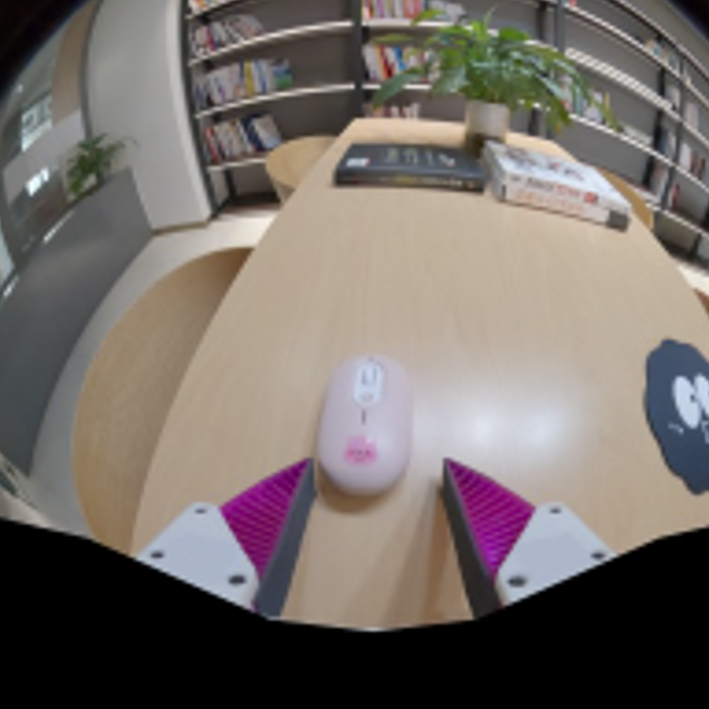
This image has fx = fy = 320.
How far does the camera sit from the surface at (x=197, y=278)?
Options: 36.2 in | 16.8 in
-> 16.8 in
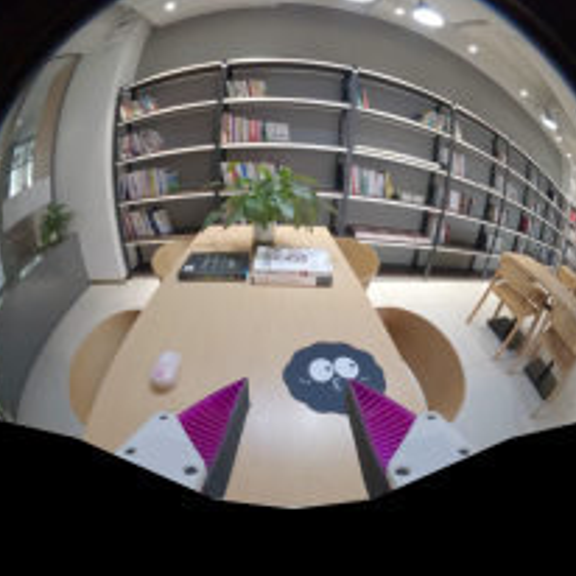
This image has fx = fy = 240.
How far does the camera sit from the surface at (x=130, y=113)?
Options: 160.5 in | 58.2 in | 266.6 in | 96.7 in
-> 58.2 in
